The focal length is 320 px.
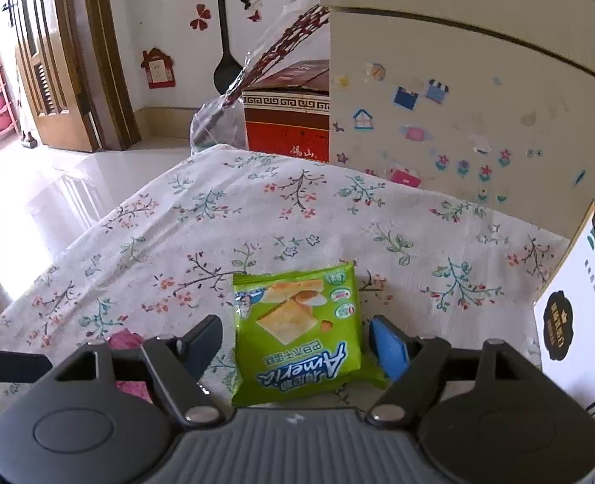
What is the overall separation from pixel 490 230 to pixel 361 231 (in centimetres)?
10.2

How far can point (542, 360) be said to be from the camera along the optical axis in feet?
0.420

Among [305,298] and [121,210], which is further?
[121,210]

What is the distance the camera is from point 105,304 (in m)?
0.177

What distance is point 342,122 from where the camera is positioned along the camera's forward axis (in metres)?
0.253

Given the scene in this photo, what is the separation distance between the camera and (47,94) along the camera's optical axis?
38.90 inches

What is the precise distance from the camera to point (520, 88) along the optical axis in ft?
0.528

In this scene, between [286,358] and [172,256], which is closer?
[286,358]

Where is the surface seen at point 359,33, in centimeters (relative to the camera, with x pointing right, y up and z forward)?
(4.6, 15.5, 19.6)

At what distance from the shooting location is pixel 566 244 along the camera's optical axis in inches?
7.56

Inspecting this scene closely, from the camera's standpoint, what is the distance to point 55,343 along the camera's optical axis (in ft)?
0.498

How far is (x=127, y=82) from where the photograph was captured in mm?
927

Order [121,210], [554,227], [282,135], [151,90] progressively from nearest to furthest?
[554,227] → [121,210] → [282,135] → [151,90]

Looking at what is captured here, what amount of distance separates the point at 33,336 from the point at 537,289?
13.66 inches

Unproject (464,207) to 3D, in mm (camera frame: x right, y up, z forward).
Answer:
(132, 28, 225)

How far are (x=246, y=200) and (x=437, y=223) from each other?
150mm

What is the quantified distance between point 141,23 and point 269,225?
1.048 meters

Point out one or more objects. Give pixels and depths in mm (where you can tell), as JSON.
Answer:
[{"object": "open cardboard box", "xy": [587, 313]}, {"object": "green cracker packet", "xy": [298, 335], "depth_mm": 128}, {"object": "sticker-covered cabinet", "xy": [468, 100], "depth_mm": 189}]
